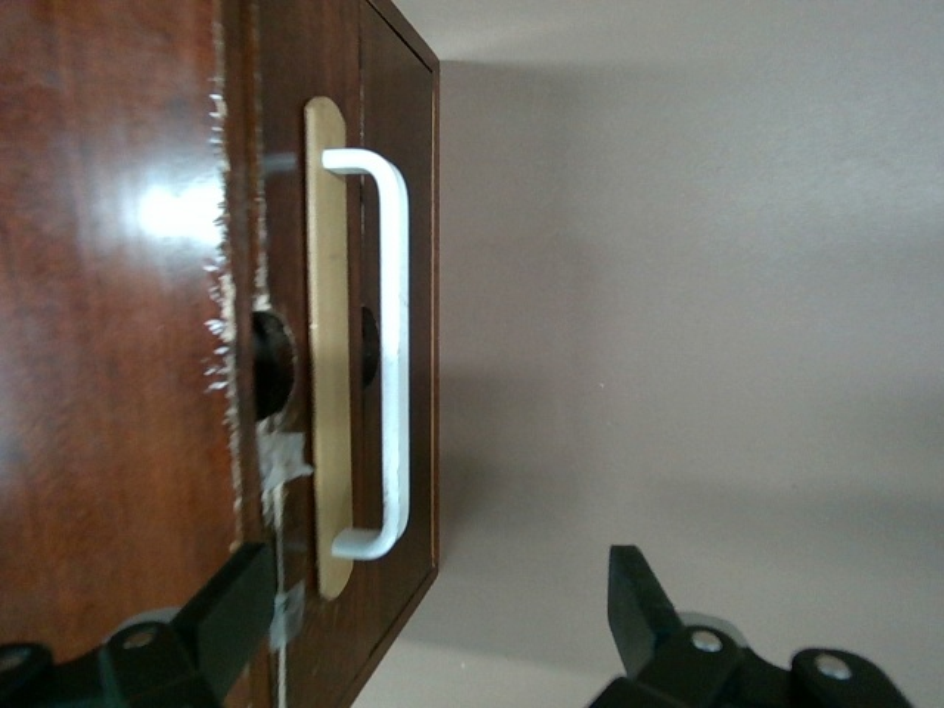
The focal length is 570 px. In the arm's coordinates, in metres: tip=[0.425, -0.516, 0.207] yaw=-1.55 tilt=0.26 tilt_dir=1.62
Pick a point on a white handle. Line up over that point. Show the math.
White handle: at (359, 545)
Spot straight below the gripper: (545, 423)
Error right in the picture ≈ -0.056 m
Error up in the picture ≈ -0.022 m
Picture right, in the arm's axes = (cos(yaw), sin(yaw)) = (cos(-1.55), sin(-1.55)) = (0.021, -1.000)
Picture up, in the arm's axes = (-sin(yaw), cos(yaw)) = (1.000, 0.021)
Move = error right × picture right + error up × picture up = -0.056 × (0.021, -1.000) + (-0.022) × (1.000, 0.021) = (-0.023, 0.056) m
New position = tip + move = (0.425, -0.516) + (-0.023, 0.056) = (0.402, -0.460) m
Length of the move = √((-0.023)² + 0.056²) = 0.061 m
Lined up already (within 0.02 m)? 0.061 ≥ 0.02, so no
